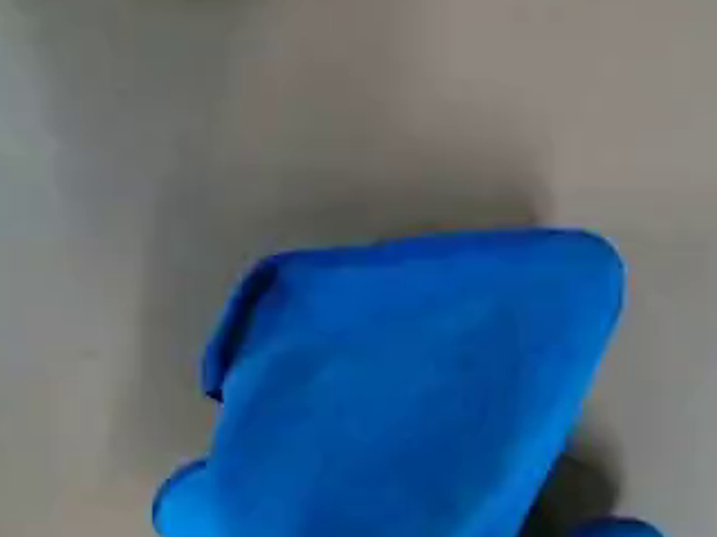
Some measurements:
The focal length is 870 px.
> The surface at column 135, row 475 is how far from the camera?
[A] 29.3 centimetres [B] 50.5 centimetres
A
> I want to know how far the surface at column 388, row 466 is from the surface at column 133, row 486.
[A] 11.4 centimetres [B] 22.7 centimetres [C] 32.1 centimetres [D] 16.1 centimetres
D
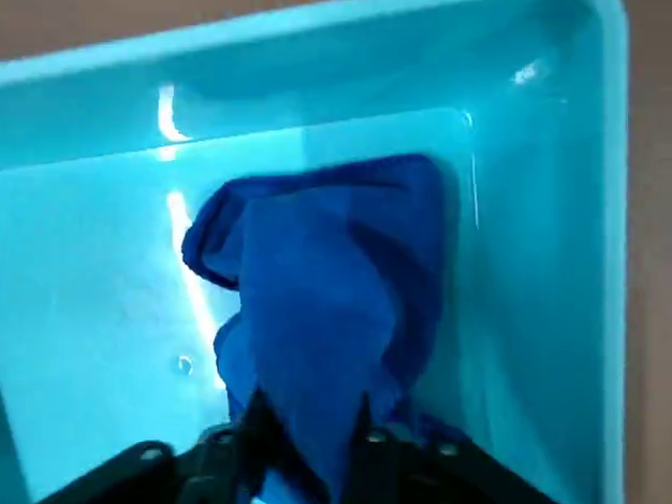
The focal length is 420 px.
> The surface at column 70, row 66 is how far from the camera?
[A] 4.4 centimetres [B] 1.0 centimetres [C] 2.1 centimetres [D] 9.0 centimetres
D
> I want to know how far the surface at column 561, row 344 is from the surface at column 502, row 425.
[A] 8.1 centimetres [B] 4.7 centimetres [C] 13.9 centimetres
A
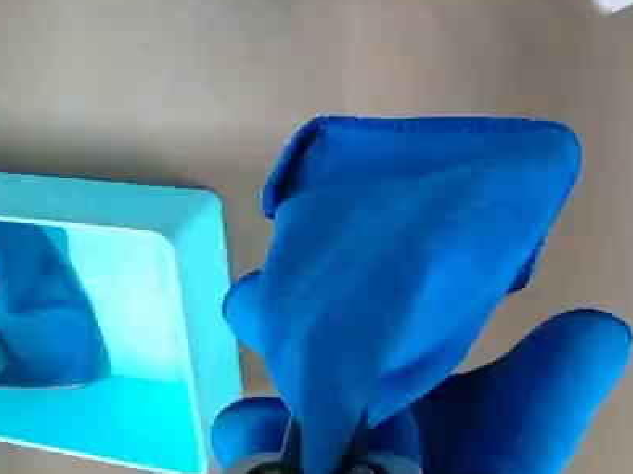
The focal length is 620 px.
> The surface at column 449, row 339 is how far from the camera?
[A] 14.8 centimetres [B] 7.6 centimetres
A
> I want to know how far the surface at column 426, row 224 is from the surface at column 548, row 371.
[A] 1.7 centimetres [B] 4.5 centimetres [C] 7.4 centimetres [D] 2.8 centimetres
B
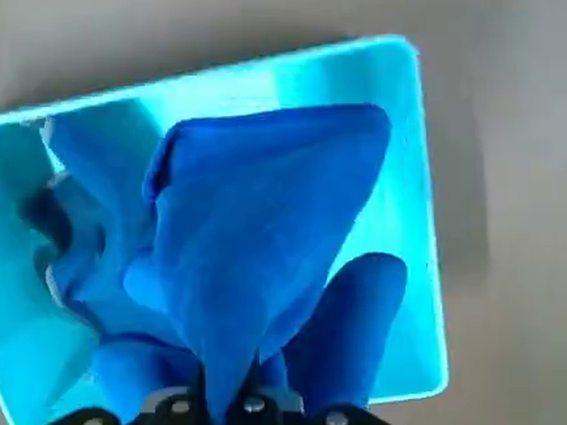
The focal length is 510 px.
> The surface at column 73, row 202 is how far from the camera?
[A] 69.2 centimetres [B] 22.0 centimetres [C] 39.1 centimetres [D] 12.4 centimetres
C
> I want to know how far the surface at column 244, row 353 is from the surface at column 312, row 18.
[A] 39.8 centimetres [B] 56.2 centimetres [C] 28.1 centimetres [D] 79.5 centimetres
C
